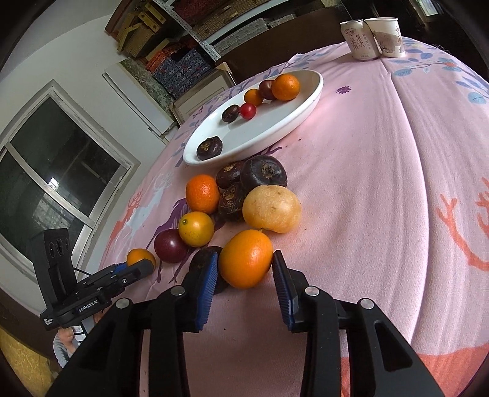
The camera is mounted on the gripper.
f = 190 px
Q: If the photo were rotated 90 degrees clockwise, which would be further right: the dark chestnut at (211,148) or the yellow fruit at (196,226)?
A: the dark chestnut
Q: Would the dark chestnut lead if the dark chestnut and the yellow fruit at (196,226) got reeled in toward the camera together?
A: no
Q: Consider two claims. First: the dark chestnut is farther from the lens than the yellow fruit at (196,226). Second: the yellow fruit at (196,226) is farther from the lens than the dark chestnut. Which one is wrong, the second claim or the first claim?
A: the second claim
